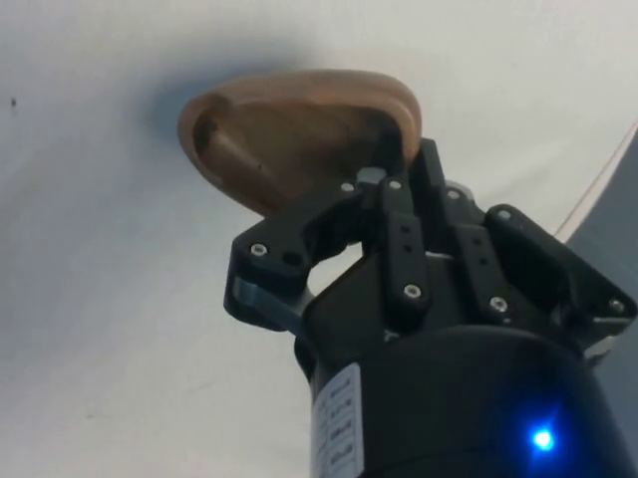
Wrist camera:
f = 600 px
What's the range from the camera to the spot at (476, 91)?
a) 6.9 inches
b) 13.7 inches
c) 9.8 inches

b) 13.7 inches

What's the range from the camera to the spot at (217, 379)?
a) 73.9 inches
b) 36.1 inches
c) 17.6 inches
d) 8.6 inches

c) 17.6 inches

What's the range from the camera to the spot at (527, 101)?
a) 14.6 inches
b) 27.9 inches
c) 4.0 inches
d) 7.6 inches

a) 14.6 inches

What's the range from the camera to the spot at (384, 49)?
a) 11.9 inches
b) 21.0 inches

a) 11.9 inches

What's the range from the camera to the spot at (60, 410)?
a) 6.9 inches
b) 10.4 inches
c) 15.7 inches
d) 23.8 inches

c) 15.7 inches

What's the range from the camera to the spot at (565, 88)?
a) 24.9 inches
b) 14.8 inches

b) 14.8 inches

